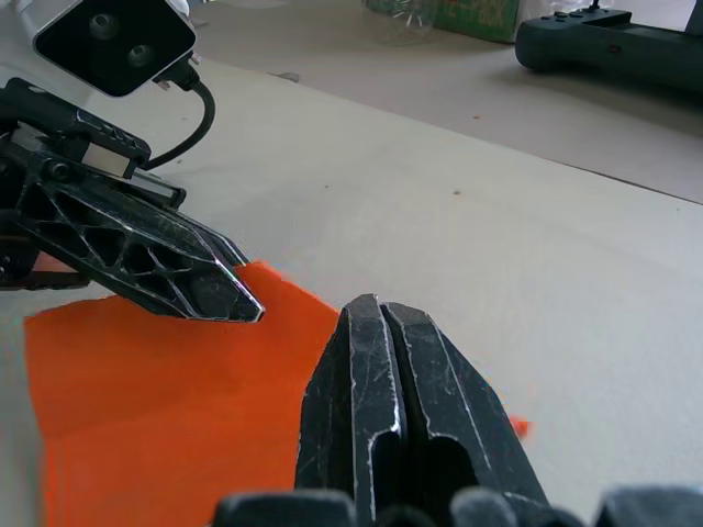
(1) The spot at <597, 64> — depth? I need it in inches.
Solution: 11.9 in
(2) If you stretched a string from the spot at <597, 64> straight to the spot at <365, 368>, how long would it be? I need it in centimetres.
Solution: 33.2 cm
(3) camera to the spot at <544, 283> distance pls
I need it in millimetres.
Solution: 177 mm
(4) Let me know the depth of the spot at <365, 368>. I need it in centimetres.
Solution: 6.8 cm
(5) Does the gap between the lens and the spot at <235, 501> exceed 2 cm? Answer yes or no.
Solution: Yes
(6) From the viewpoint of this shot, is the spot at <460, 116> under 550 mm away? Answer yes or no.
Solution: Yes
